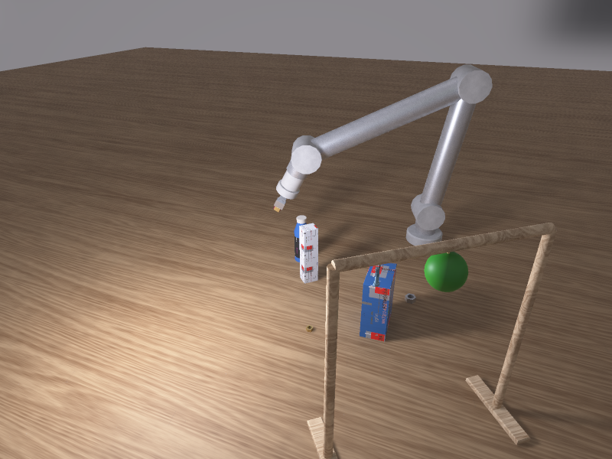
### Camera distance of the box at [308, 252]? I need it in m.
1.2

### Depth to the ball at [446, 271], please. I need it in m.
0.6

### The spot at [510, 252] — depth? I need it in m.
1.4

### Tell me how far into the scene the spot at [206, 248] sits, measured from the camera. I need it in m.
1.4

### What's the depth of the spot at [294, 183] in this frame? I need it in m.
1.3

